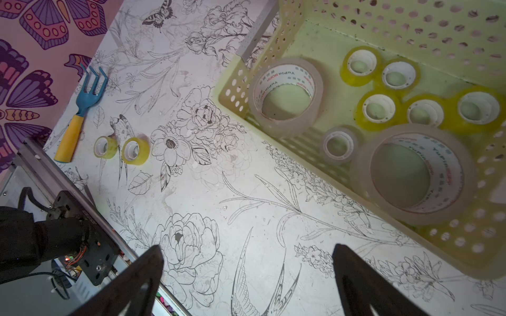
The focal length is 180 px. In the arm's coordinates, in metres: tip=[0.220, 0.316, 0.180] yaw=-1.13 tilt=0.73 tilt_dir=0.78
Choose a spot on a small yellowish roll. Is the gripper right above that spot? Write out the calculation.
Small yellowish roll: at (378, 113)
Going straight down, the gripper lands at: (282, 219)
Gap right in the picture ≈ 0.134 m
Gap up in the picture ≈ 0.134 m
Picture right, in the arm's axes = (cos(yaw), sin(yaw)) = (cos(-1.13), sin(-1.13)) = (0.427, -0.904)
Picture up, in the arm's axes = (-sin(yaw), cos(yaw)) = (0.904, 0.427)
Move = gap right * picture right + gap up * picture up = 0.134 * (0.427, -0.904) + 0.134 * (0.904, 0.427) = (0.178, -0.064) m
Goal = tip + move = (0.220, 0.316) + (0.178, -0.064) = (0.398, 0.252) m
Length of the move = sqrt(0.178^2 + (-0.064)^2) = 0.189 m
Lined up (within 0.02 m)? 0.189 >= 0.02, so no
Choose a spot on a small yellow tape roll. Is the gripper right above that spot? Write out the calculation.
Small yellow tape roll: at (362, 63)
Going straight down, the gripper lands at: (282, 219)
Gap right in the picture ≈ 0.121 m
Gap up in the picture ≈ 0.206 m
Picture right, in the arm's axes = (cos(yaw), sin(yaw)) = (cos(-1.13), sin(-1.13)) = (0.427, -0.904)
Picture up, in the arm's axes = (-sin(yaw), cos(yaw)) = (0.904, 0.427)
Move = gap right * picture right + gap up * picture up = 0.121 * (0.427, -0.904) + 0.206 * (0.904, 0.427) = (0.238, -0.021) m
Goal = tip + move = (0.220, 0.316) + (0.238, -0.021) = (0.458, 0.295) m
Length of the move = sqrt(0.238^2 + (-0.021)^2) = 0.239 m
Lined up (within 0.02 m)? 0.239 >= 0.02, so no
